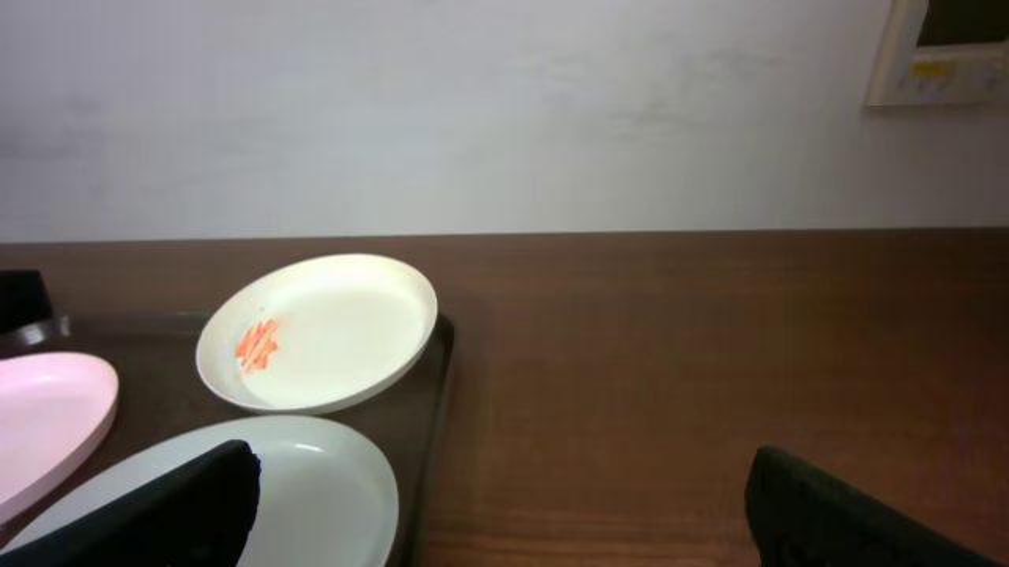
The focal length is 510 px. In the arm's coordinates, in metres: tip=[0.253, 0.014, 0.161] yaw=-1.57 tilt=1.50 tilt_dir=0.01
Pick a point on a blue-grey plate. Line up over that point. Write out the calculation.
Blue-grey plate: pixel (300, 496)
Spot straight below the gripper: below the picture
Error right in the picture ~ -0.127 m
Error up in the picture ~ 0.132 m
Picture right, in the arm's axes = (cos(yaw), sin(yaw)) = (cos(-1.57), sin(-1.57)) = (0.001, -1.000)
Picture up, in the arm's axes = (-sin(yaw), cos(yaw)) = (1.000, 0.001)
Move = error right * picture right + error up * picture up = -0.127 * (0.001, -1.000) + 0.132 * (1.000, 0.001) = (0.132, 0.127) m
Target = tip + move = (0.253, 0.014) + (0.132, 0.127) = (0.385, 0.141) m
Distance to move = sqrt(0.132**2 + 0.127**2) = 0.183 m
Lined up already (within 0.02 m)? 0.183 >= 0.02, so no
